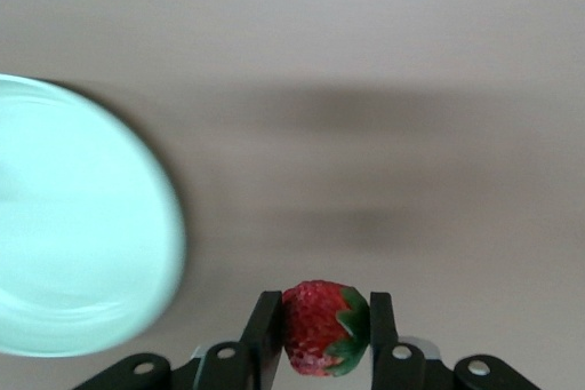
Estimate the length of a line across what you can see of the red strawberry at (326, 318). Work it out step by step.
Real size ≈ 3.1 cm
Endpoints: (326, 281), (326, 375)
Size in pixels = 375 − 281 = 94 px
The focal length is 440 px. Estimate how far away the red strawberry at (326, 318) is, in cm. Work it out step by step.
Distance = focal length × real size / size in pixels = 440 × 3.1 / 94 = 14.5 cm
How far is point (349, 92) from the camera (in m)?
0.284
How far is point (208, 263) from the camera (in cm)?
31.8
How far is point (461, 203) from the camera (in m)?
0.305
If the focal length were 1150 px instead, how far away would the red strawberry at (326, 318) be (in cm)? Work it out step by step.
Distance = focal length × real size / size in pixels = 1150 × 3.1 / 94 = 37.9 cm
